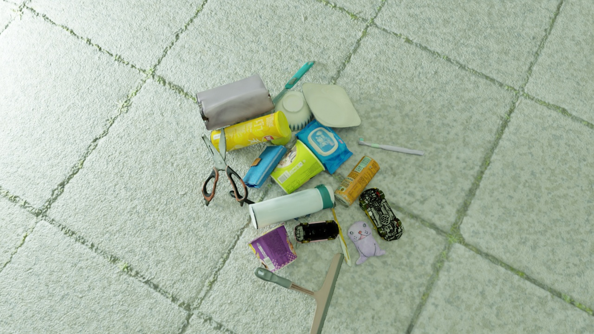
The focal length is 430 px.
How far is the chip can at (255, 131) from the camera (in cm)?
116.0
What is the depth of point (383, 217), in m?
1.123
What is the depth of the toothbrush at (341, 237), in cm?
114.2
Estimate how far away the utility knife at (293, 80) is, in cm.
125.0
